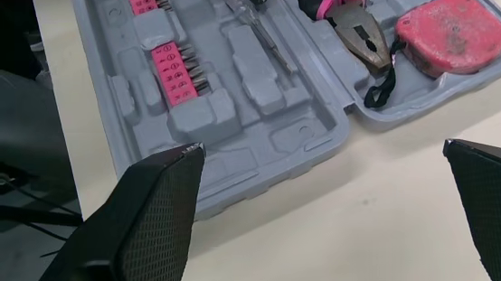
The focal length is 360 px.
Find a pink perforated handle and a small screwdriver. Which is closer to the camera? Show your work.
Pink perforated handle: at (177, 84), depth ≈ 20.7 cm
Small screwdriver: at (241, 7), depth ≈ 24.0 cm
Compare the depths: 20.7 < 24.0
Closer: pink perforated handle
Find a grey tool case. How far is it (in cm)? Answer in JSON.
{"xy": [268, 123], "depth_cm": 20.5}
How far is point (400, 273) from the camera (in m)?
0.170
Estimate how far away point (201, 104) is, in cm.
20.0
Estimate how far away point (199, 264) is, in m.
0.172
